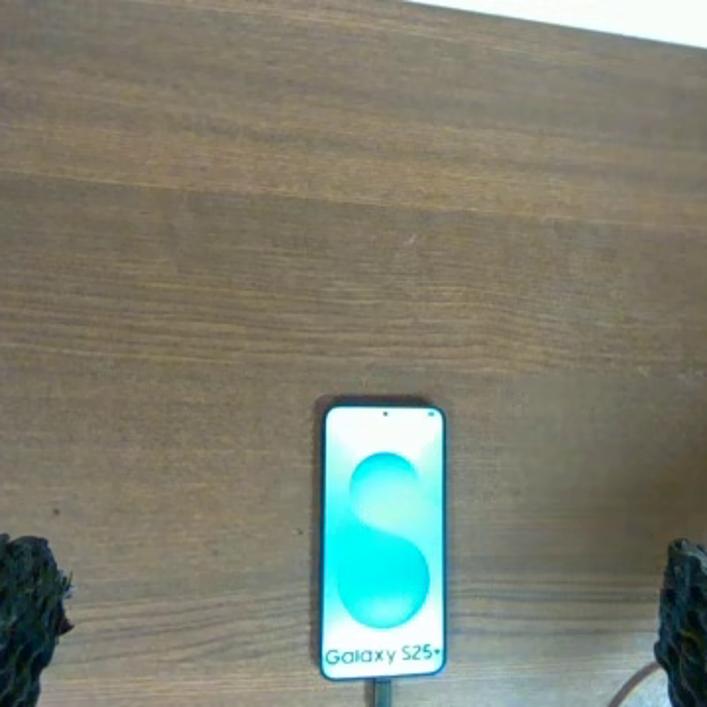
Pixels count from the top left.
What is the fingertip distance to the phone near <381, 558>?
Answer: 29cm.
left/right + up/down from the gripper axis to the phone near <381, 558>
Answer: Right: 1cm and down: 20cm.
